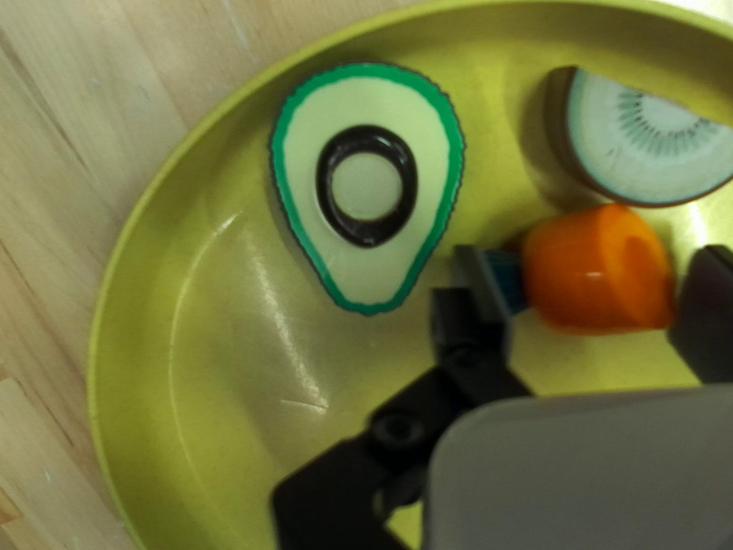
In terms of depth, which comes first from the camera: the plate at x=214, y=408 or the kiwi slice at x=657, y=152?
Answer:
The kiwi slice, I think.
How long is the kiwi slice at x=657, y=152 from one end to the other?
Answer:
Around 0.044 meters long.
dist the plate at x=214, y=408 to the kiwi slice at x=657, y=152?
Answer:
About 0.157 meters apart.
